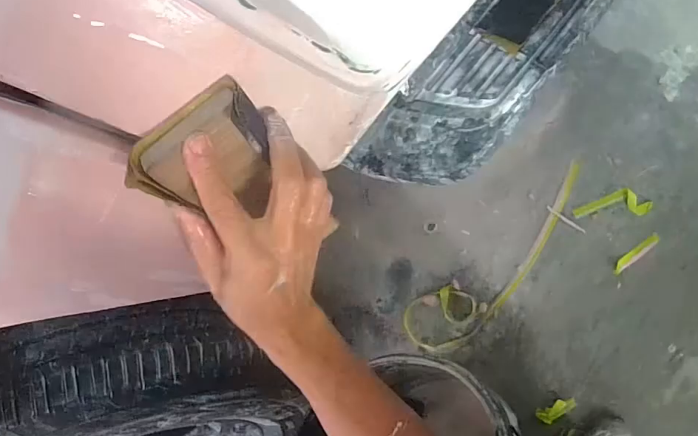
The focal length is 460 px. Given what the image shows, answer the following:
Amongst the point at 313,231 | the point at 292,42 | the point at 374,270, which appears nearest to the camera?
the point at 292,42

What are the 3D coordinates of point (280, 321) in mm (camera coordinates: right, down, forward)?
(-48, 74, 315)

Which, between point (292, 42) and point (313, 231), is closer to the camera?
point (292, 42)

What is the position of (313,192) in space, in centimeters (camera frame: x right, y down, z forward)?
(-2.4, -1.7, 30.8)

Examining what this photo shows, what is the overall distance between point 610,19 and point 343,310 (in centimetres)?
87.8

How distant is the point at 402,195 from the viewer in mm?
987

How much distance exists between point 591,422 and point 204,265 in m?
0.685

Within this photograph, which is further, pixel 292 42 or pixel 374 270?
pixel 374 270

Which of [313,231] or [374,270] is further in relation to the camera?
[374,270]

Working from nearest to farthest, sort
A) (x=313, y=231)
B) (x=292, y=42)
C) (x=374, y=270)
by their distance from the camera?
(x=292, y=42) → (x=313, y=231) → (x=374, y=270)

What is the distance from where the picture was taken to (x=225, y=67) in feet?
0.858

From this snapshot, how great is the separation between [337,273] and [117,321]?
1.888ft

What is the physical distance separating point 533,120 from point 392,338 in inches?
21.10

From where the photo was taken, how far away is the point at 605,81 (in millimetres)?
800

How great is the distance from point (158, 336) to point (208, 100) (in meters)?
0.343

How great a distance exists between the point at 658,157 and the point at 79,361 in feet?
3.152

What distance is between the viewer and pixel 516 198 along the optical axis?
864 millimetres

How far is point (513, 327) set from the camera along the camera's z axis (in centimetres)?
77.7

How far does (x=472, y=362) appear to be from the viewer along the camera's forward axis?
0.794 m

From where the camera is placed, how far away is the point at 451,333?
839 mm

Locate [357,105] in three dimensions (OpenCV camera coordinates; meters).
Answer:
(0.009, -0.100, 0.396)

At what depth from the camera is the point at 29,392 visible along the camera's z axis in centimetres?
37.7

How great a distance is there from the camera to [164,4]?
0.222m
